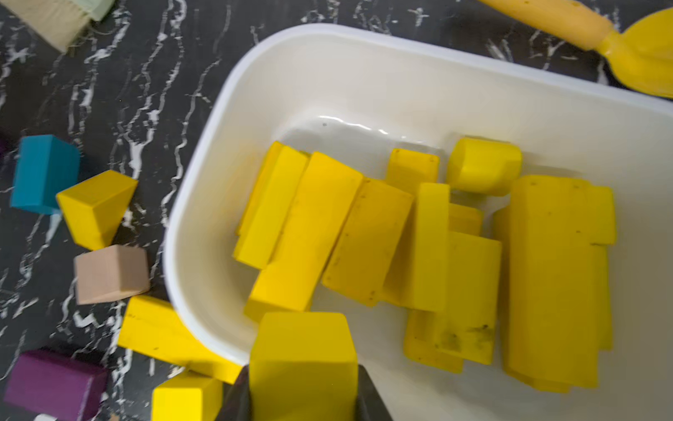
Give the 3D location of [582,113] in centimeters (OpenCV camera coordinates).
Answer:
(12.0, -4.4, 15.4)

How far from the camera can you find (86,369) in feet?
0.54

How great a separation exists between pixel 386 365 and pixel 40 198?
251 mm

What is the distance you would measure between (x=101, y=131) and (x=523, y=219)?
29.9 centimetres

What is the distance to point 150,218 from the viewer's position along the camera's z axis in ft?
0.64

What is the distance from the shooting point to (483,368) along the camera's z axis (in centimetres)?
17.5

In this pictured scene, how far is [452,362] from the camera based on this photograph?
0.16 metres

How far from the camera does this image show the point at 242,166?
0.16m

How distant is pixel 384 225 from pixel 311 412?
0.09m

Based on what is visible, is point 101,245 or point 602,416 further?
point 101,245

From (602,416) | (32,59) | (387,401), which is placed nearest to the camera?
(387,401)

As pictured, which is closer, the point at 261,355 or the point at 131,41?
the point at 261,355

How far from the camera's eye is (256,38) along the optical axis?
22.8 cm

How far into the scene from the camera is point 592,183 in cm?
18.3

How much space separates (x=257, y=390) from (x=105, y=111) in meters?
0.25

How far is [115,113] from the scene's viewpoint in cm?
21.4

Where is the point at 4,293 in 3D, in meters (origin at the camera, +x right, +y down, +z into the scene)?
(-0.248, 0.057, 0.182)

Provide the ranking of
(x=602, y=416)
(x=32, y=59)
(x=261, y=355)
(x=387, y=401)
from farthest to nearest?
(x=32, y=59) → (x=602, y=416) → (x=387, y=401) → (x=261, y=355)

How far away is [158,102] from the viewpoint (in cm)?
21.6

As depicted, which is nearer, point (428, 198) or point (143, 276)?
point (428, 198)

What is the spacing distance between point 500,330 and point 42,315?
1.002 ft

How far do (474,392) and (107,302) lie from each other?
0.25 metres

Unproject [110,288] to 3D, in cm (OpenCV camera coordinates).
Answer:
(-13.8, 4.4, 15.6)
